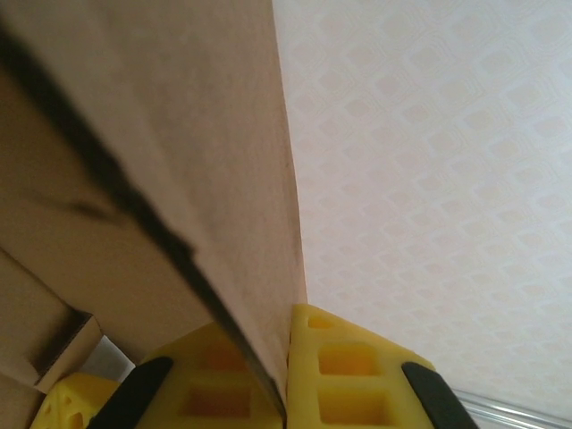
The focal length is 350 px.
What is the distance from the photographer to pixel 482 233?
1.615 feet

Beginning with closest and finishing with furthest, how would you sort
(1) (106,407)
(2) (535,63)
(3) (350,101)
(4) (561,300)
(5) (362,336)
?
(1) (106,407)
(5) (362,336)
(2) (535,63)
(3) (350,101)
(4) (561,300)

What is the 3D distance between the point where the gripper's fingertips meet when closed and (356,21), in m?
0.387

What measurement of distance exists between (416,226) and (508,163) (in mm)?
151

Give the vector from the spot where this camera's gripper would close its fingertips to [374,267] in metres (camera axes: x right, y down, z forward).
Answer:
(0.156, 0.065, 0.512)

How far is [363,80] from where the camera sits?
42.2 centimetres

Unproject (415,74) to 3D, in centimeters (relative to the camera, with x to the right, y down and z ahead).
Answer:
(14.9, -15.8, 39.7)

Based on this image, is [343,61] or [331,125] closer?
[343,61]

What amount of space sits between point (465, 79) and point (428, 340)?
0.504m

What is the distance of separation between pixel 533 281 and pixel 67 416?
582mm

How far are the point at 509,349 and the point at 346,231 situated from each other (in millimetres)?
367

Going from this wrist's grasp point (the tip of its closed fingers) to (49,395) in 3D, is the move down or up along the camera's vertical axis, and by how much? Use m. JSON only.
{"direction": "down", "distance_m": 0.076}

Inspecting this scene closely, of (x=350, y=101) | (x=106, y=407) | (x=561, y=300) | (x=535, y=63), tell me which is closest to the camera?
(x=106, y=407)

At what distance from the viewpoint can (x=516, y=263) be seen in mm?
501

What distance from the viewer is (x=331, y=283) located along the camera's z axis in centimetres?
67.7

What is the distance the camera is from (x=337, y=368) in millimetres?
73

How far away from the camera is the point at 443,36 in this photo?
365 mm

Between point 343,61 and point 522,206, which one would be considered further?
point 522,206

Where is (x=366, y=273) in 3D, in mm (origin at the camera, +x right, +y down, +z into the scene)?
(146, 109, 624)

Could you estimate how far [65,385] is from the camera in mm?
199

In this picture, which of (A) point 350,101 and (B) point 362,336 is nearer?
(B) point 362,336

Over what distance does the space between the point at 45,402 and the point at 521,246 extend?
1.805 feet

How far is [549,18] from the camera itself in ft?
1.074

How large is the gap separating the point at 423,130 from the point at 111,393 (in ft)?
1.356

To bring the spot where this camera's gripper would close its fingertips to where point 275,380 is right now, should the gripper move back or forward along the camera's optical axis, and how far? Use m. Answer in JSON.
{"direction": "back", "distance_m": 0.039}

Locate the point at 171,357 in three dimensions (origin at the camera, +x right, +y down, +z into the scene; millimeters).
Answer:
(-21, 27, 65)

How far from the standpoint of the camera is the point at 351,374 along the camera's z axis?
0.073 metres
